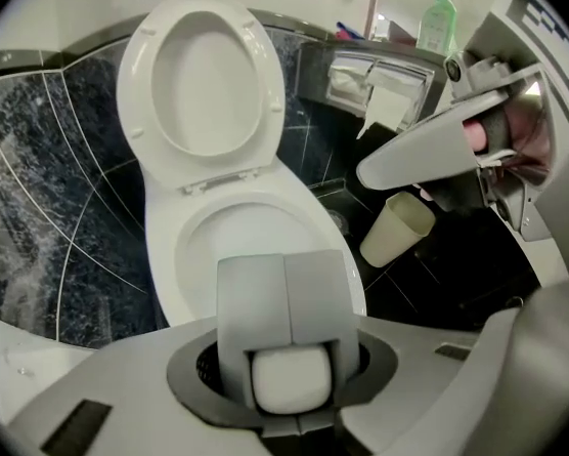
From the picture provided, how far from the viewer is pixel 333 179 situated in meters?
1.105

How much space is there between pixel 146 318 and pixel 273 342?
628mm

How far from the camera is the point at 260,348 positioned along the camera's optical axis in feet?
0.203

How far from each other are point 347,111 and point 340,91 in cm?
7.0

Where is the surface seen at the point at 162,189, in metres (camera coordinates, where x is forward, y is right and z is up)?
(0.350, -0.332, 0.108)

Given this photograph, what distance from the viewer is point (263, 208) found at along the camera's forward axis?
42.1 cm

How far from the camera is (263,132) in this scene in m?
0.331

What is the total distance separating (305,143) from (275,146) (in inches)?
18.92

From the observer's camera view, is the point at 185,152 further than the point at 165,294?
Yes

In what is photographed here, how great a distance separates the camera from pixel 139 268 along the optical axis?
46.6 cm

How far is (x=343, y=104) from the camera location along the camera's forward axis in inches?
15.81

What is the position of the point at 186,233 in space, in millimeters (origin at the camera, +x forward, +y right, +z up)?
(297, -208, -10)

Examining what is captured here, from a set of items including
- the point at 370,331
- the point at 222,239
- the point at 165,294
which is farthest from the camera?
the point at 222,239

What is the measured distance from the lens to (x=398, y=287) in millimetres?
651

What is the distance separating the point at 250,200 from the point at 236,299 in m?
0.350

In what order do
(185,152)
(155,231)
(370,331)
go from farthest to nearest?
(155,231), (185,152), (370,331)

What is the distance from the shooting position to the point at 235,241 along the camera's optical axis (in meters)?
0.455

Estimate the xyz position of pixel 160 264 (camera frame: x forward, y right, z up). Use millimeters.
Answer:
(230, -224, -66)

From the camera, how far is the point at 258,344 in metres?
0.062

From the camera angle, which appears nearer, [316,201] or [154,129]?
[154,129]

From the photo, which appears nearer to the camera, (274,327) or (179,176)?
(274,327)

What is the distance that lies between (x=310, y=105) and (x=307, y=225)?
0.615 metres

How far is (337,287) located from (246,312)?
1.85 inches
